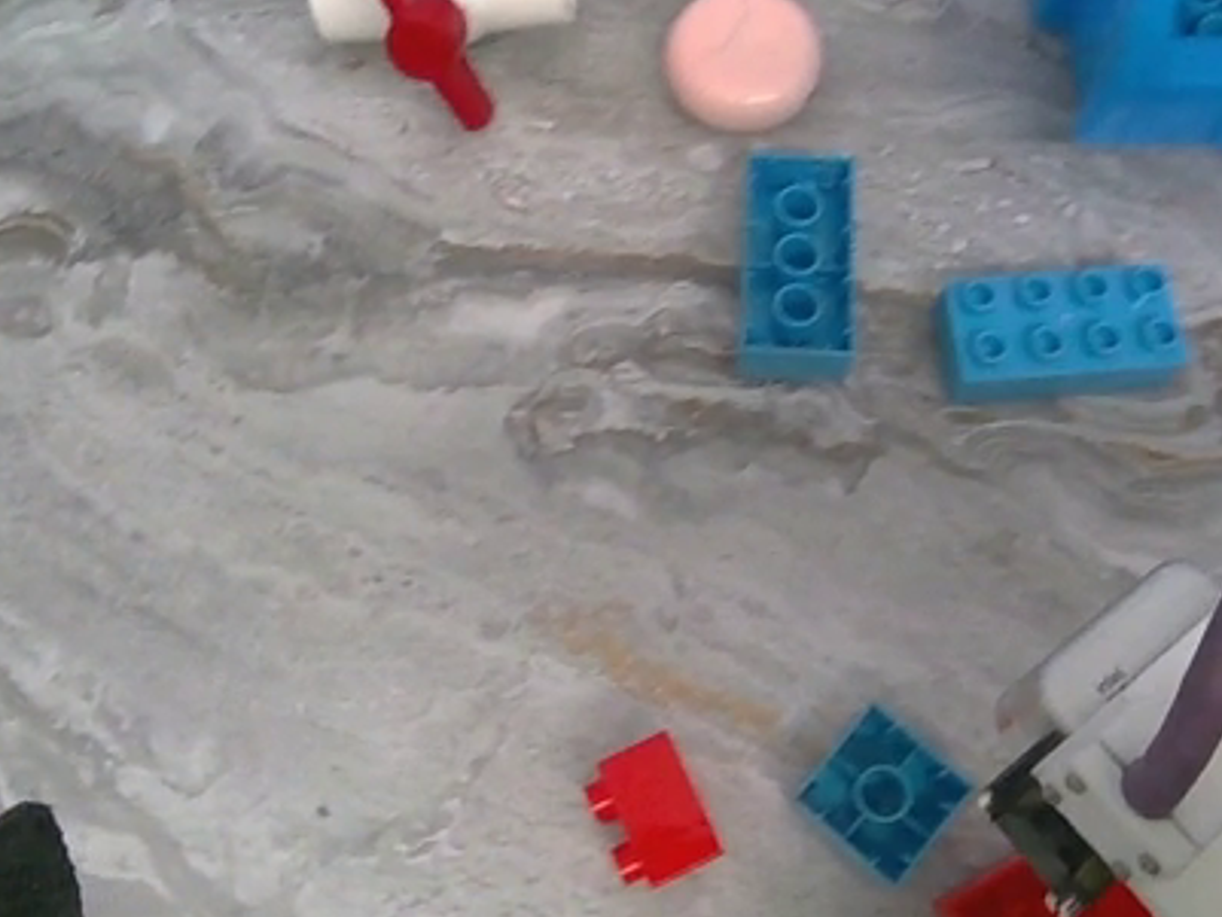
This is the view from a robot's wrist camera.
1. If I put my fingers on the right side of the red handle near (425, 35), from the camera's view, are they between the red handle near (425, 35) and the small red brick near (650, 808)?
Yes
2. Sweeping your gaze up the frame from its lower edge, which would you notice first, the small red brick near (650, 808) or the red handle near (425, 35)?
The small red brick
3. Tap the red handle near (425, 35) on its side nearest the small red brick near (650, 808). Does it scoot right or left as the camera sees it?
Left
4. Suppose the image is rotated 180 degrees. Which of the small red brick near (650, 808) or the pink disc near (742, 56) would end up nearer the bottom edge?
The pink disc
